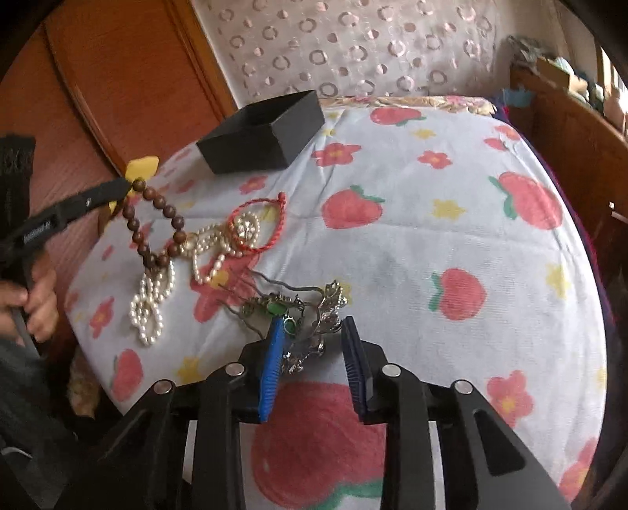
does the spot at pixel (268, 282) exceed 8cm in distance from the camera
Return a boolean. True
Which is at less depth: the spot at pixel (165, 326) or the spot at pixel (189, 141)? The spot at pixel (165, 326).
Verify: the spot at pixel (274, 439) has smaller depth from the camera than the spot at pixel (204, 356). Return a boolean. True
Checking: how far is the spot at pixel (418, 137) from my camera right now? (Unit: cm) 23.6cm.
From the camera, how far is the spot at pixel (347, 297)? (Unit: cm) 14.3cm.
